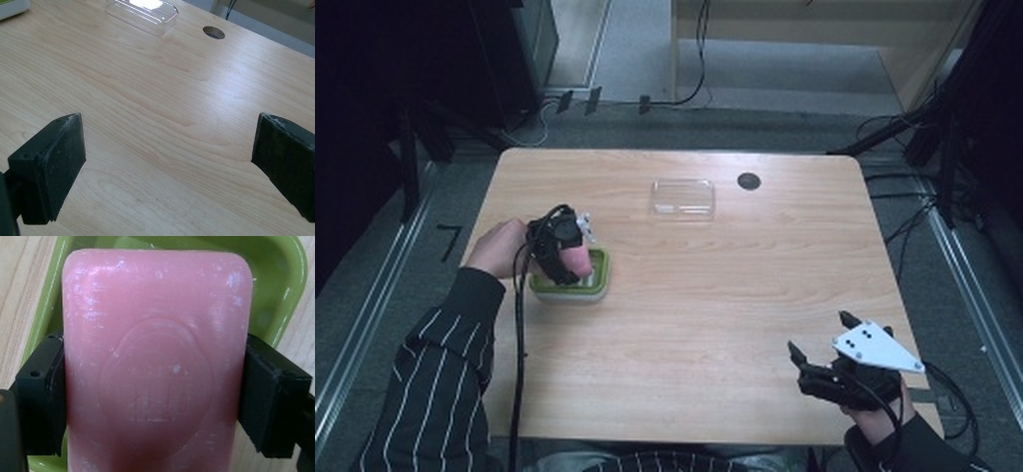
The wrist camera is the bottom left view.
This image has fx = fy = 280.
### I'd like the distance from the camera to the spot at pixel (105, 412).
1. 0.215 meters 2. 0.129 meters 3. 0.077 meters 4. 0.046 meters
3

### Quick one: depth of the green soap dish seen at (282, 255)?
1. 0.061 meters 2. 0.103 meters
2

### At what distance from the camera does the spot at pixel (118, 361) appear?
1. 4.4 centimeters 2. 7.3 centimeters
2

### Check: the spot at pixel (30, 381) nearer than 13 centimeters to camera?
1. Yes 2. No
1

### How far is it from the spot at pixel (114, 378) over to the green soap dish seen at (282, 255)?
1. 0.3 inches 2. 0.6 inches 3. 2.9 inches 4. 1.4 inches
3

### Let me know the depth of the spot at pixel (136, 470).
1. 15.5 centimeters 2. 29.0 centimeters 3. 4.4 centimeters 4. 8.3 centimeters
4

